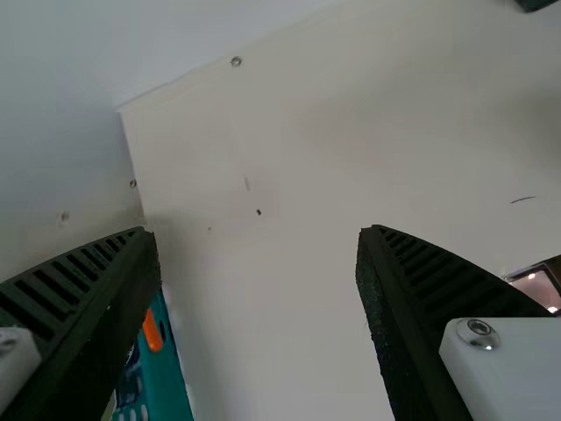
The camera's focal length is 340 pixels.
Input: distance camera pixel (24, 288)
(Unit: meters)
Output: Depth: 0.083 meters.
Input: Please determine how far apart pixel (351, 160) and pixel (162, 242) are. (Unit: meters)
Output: Approximately 0.229 meters.
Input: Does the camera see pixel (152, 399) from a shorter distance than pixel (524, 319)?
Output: no
